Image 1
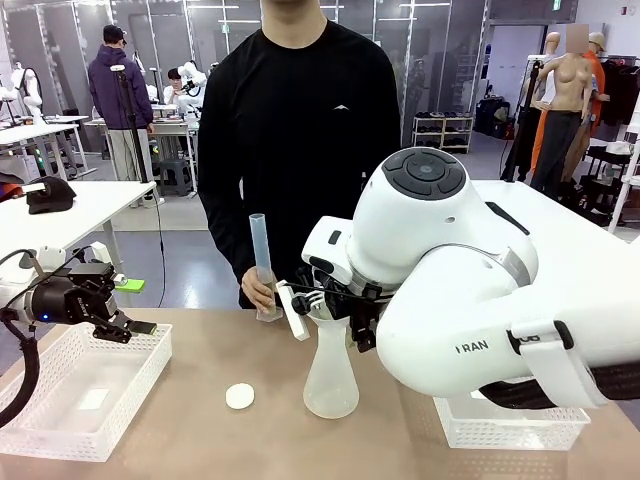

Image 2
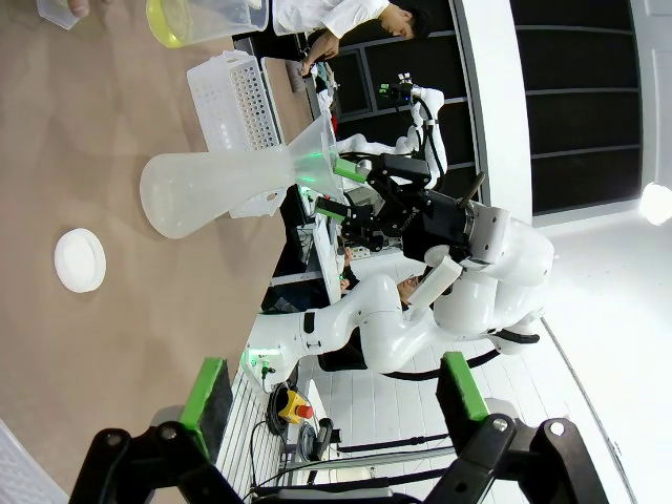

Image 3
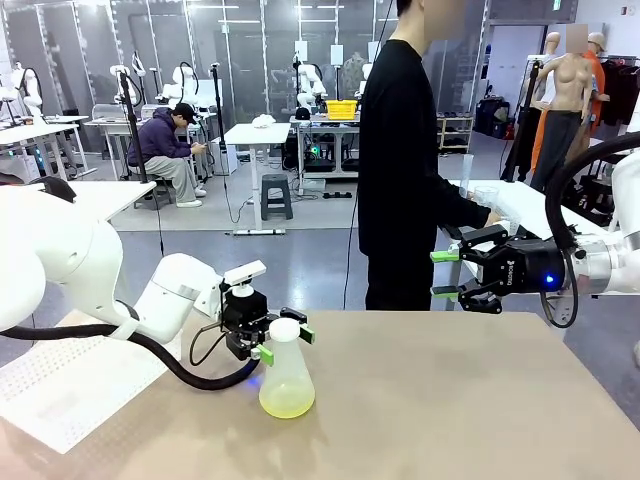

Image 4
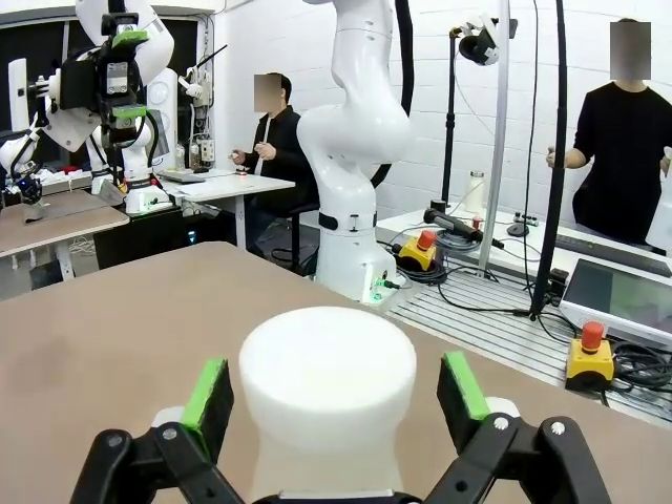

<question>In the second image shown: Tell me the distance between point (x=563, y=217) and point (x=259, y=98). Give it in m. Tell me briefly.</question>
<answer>The direct distance between point (x=563, y=217) and point (x=259, y=98) works out to 5.35 m.</answer>
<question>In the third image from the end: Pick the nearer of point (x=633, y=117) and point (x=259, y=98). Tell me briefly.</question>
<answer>Of point (x=633, y=117) and point (x=259, y=98), the camera is closer to point (x=259, y=98).</answer>
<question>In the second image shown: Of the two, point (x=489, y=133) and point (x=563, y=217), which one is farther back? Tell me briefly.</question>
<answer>Of point (x=489, y=133) and point (x=563, y=217), the camera is farther from point (x=563, y=217).</answer>
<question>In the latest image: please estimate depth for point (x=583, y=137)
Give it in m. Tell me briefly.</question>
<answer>Point (x=583, y=137) appears at a camera distance of 1.32 m.</answer>
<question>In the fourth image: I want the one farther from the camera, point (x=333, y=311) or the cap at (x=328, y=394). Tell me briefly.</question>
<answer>Ranking point (x=333, y=311) and the cap at (x=328, y=394) by depth, the farther comes out as point (x=333, y=311).</answer>
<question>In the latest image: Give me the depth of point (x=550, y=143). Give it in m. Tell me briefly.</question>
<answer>In camera coordinates, point (x=550, y=143) has a depth of 2.09 m.</answer>
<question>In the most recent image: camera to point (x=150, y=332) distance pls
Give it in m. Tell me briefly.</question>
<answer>The distance between the lens and point (x=150, y=332) is 0.42 m.</answer>
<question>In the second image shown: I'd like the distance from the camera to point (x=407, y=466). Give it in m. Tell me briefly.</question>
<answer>The estimated depth of point (x=407, y=466) from the camera is 2.46 m.</answer>
